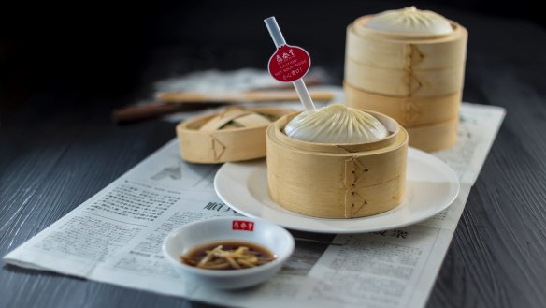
which one is more distant the dumpling wrapper at x=336, y=125 or the stacked bamboo steamer at x=408, y=75
Answer:
stacked bamboo steamer
which one is more distant the woven bamboo lid at x=227, y=135 or pixel x=327, y=68
Answer:
pixel x=327, y=68
which one is more distant pixel x=447, y=122 or the bamboo steamer basket at x=337, y=172
Answer:
pixel x=447, y=122
